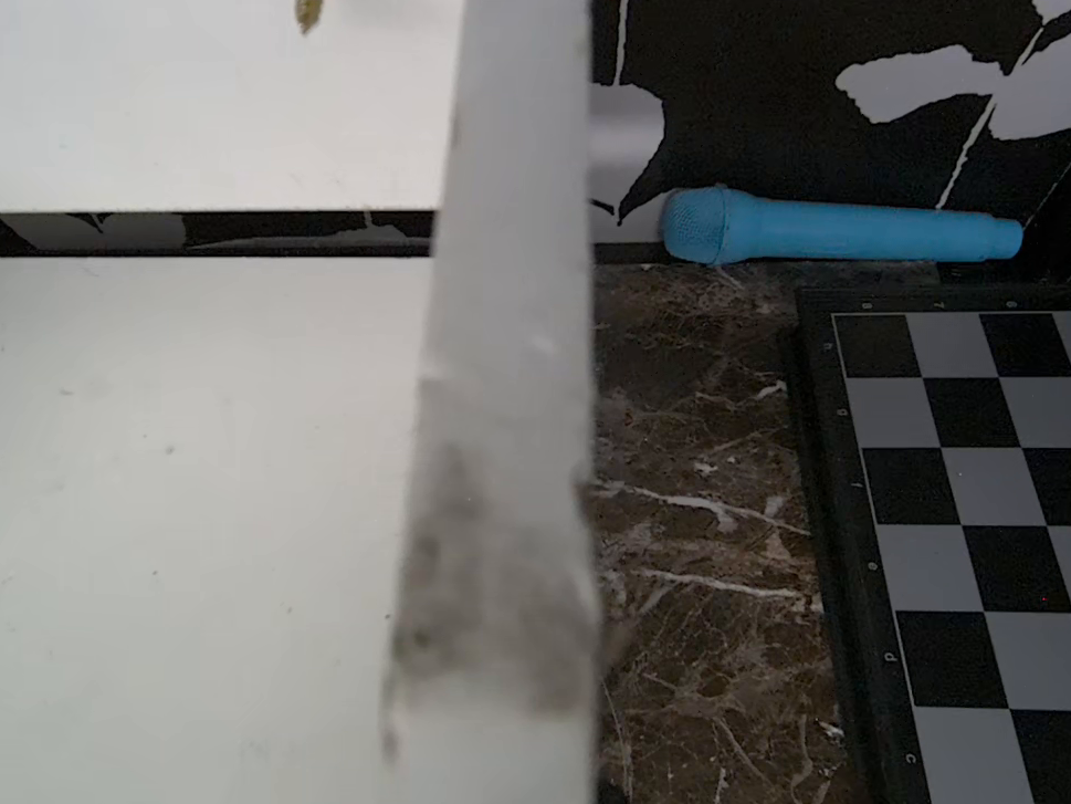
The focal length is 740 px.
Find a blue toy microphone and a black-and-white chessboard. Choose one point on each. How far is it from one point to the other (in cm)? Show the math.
Blue toy microphone: at (836, 242), depth ≈ 47.7 cm
Black-and-white chessboard: at (1064, 625), depth ≈ 33.6 cm
Gap in the image plane ≈ 19.1 cm
Depth gap = 47.7 − 33.6 = 14.1 cm
Distance = √(gap in the image plane² + depth gap²) = √(19.1² + 14.1²) = 23.7 cm
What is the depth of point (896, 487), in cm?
37.3
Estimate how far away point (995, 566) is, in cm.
35.1
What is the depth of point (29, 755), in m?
0.191
